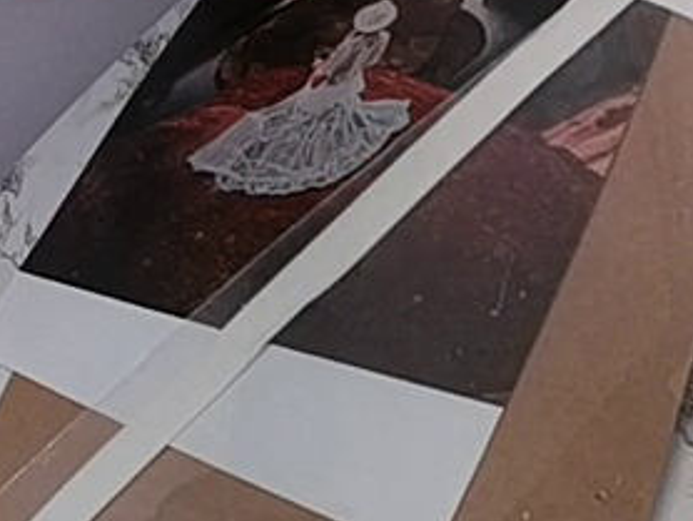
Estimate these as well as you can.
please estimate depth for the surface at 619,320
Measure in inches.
9.4 in
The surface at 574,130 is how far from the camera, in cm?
29.0 cm
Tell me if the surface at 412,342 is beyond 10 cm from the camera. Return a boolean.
true
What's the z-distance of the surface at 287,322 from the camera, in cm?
30.9 cm
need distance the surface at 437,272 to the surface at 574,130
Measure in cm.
7.0 cm
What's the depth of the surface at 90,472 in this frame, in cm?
32.0 cm
